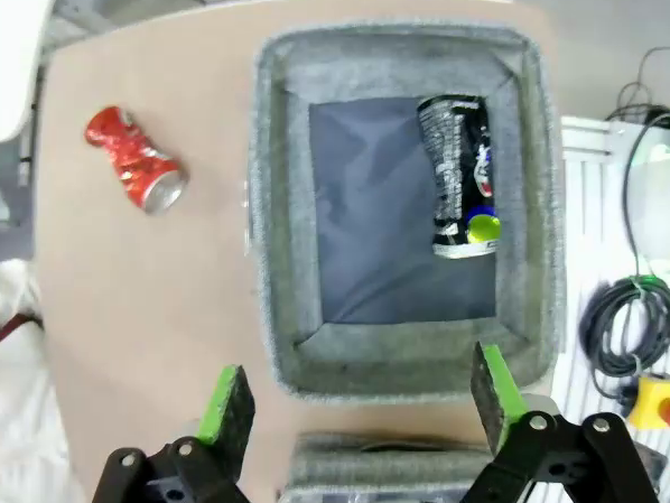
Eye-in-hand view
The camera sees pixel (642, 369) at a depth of 17.6 inches.
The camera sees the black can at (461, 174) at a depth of 11.9 inches.
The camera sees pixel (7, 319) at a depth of 19.1 inches.
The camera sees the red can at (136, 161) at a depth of 13.9 inches.
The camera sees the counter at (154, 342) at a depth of 15.8 inches.
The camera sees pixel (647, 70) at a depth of 39.4 inches.
